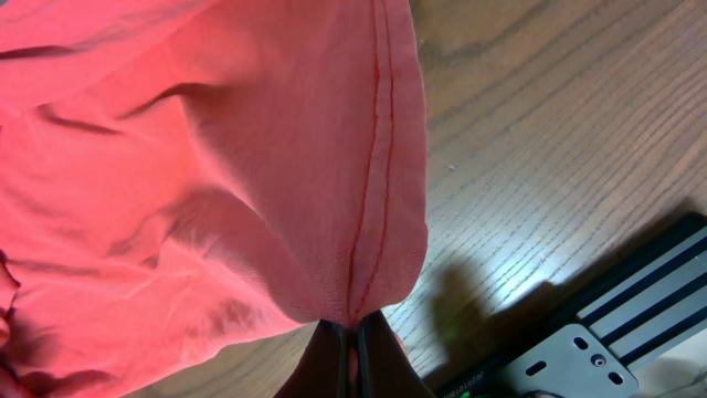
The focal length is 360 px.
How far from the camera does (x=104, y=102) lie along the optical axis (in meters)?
0.27

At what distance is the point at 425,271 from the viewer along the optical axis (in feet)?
0.92

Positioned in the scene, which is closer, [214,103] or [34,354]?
[214,103]

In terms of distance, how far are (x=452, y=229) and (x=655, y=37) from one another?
0.576 feet

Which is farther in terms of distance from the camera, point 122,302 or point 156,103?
point 122,302

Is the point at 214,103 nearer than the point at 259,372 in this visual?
Yes

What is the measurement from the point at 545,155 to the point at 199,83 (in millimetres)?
252

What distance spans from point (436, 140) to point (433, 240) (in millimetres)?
76

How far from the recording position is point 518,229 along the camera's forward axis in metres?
0.26

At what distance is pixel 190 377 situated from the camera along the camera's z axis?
345 mm

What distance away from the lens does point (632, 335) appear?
0.811 ft

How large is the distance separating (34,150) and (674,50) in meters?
0.46

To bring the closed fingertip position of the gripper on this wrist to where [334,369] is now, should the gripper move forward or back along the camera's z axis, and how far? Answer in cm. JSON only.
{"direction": "back", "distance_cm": 3.4}

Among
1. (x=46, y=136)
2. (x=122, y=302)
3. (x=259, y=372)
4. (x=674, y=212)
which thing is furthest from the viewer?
(x=259, y=372)

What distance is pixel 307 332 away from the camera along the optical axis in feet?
1.03

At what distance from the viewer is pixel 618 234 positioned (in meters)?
0.25

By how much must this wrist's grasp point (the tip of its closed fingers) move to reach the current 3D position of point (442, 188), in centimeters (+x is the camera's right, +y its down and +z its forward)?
(6.9, -4.1, 17.1)

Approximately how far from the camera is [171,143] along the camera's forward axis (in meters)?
0.27

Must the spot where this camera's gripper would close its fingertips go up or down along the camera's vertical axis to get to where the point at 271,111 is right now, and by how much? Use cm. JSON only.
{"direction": "up", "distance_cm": 9.5}

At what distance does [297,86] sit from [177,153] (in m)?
0.11

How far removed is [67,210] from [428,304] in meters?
0.31

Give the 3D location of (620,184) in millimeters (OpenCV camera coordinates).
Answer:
(186, -9, 244)

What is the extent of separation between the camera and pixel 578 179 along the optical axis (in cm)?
24.8

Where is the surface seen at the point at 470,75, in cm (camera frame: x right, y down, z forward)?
(8.2, -8.3, 24.5)

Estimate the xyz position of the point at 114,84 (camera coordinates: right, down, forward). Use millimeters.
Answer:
(-178, -85, 268)

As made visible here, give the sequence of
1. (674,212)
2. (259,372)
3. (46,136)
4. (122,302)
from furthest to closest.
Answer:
(259,372)
(122,302)
(46,136)
(674,212)

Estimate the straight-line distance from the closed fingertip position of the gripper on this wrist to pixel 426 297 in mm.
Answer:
207
